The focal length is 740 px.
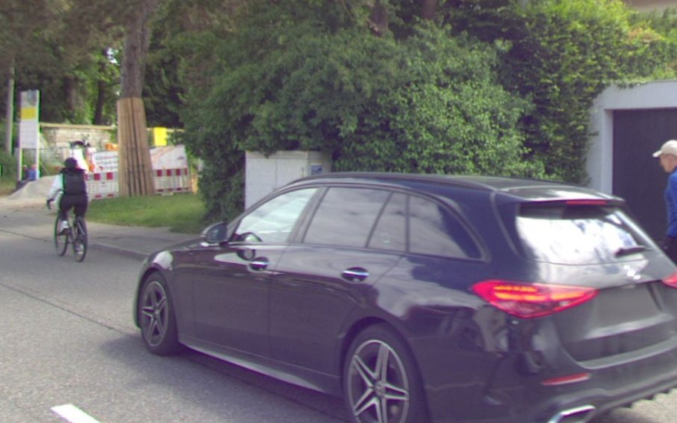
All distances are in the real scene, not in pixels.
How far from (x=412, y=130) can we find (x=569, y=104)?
360 cm

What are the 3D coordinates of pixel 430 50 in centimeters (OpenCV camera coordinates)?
(159, -269, 1260)

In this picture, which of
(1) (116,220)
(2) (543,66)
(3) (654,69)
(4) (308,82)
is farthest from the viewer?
(1) (116,220)

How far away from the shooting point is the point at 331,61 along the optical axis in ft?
37.6

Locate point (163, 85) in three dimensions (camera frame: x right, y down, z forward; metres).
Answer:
(-12.32, -8.90, 55.77)

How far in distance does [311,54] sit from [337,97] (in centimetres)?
77

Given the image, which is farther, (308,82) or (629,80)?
(629,80)

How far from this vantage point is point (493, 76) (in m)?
12.8

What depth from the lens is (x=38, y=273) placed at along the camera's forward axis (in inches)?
418

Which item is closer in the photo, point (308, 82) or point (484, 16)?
point (308, 82)

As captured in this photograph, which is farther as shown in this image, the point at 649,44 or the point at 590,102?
the point at 649,44

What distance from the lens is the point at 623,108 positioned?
1337cm

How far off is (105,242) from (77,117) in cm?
4180

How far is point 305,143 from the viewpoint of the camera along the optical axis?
12579mm

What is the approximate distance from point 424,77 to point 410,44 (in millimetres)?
826

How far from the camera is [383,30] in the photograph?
1270 centimetres

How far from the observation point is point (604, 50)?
44.1ft

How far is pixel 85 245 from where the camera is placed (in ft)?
42.1

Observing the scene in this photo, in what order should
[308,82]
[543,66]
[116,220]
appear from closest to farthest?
[308,82]
[543,66]
[116,220]

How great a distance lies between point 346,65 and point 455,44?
91.8 inches

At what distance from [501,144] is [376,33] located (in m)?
2.72

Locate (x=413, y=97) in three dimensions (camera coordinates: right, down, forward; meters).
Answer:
(1.19, -1.75, 11.55)

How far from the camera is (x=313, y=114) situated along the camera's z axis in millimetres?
12011
